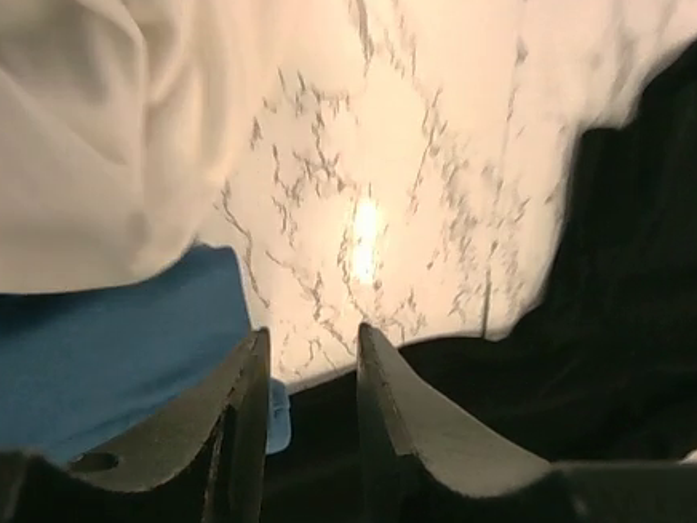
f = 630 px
the camera and the spot at pixel column 331, row 239 less than 340 mm apart?
Answer:
Yes
depth from camera for the spot at pixel column 264, row 323
Give it in mm.
Answer:
About 234 mm
From this vantage point, how far off is the spot at pixel column 218, row 458? Give it in mm.
Answer:
About 83 mm
Does the spot at pixel column 613, row 451 appear deeper in the image than the spot at pixel column 210, row 184?
Answer:
Yes
